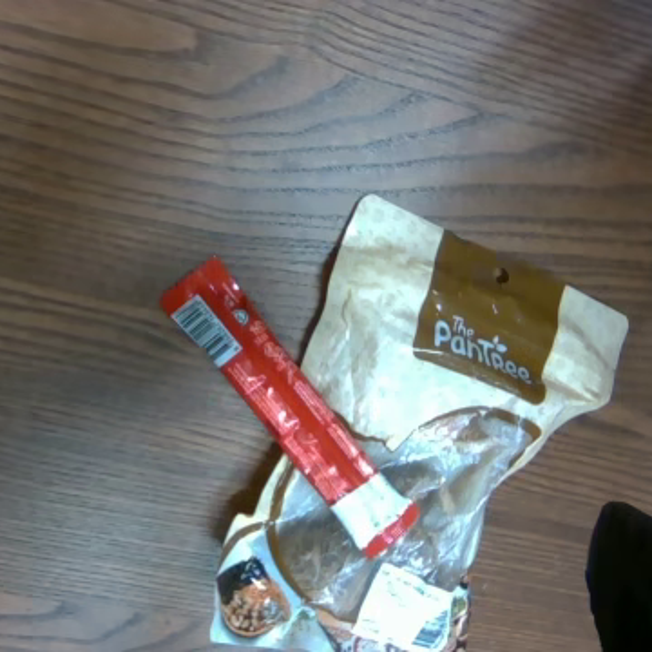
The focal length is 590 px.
Prompt: Does reaching the red stick packet near [205, 305] mean moving the hand left or right?
Response: Left.

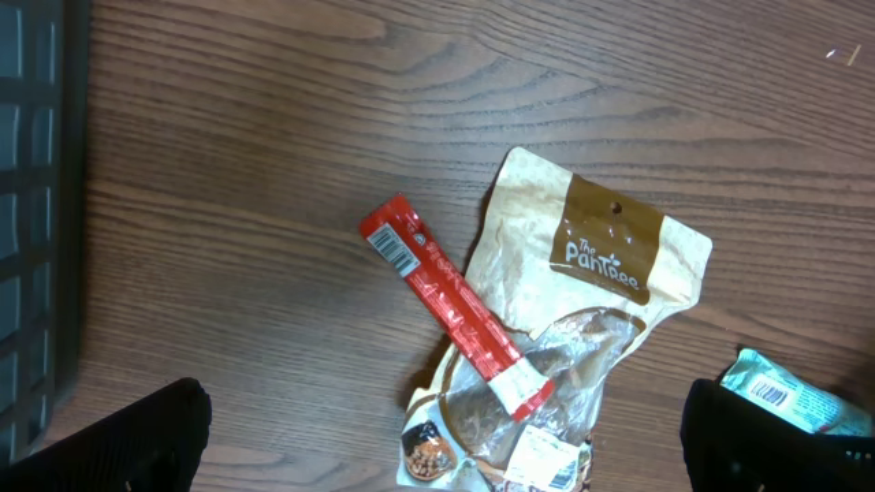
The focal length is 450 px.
Prompt: Does reaching the red stick packet near [393, 230] mean moving the hand left or right?
Response: Left.

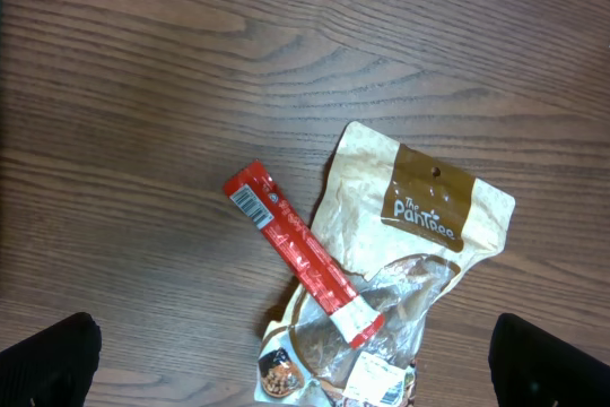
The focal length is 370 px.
Prompt: Does reaching the red stick packet near [251, 190] mean moving the hand left or right?
Response: Left.

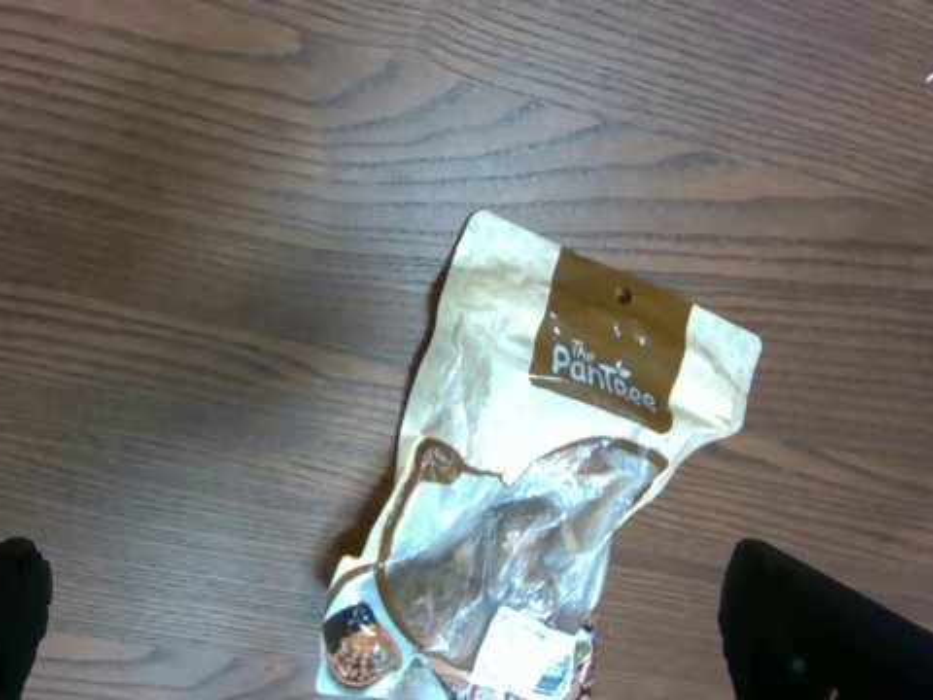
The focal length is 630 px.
Prompt: Does reaching the packet near [587, 376] mean moving the hand left or right?
Response: Right.

